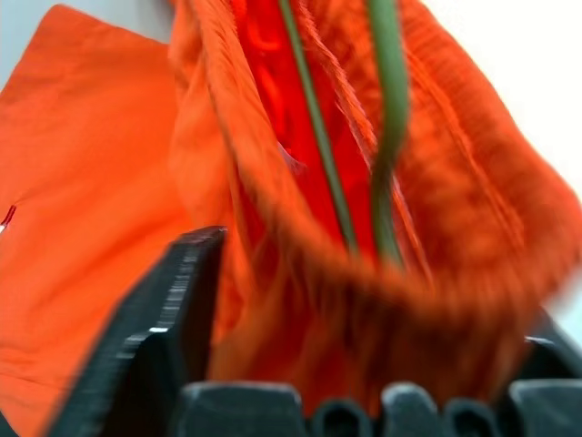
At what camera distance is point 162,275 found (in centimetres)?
6.9

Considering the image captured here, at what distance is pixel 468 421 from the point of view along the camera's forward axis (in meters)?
0.057

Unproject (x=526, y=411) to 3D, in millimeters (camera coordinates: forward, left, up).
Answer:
(55, -38, -30)

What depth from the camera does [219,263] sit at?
0.082 m

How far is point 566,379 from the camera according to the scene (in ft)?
0.202

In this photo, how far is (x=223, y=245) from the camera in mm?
85

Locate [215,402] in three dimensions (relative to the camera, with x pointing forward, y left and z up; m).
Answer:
(0.055, 0.011, -0.029)

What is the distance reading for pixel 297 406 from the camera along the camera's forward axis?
5.7 centimetres

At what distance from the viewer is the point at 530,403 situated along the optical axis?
0.056 meters

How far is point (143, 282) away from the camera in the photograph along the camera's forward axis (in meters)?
0.069

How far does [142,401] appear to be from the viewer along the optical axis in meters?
0.059
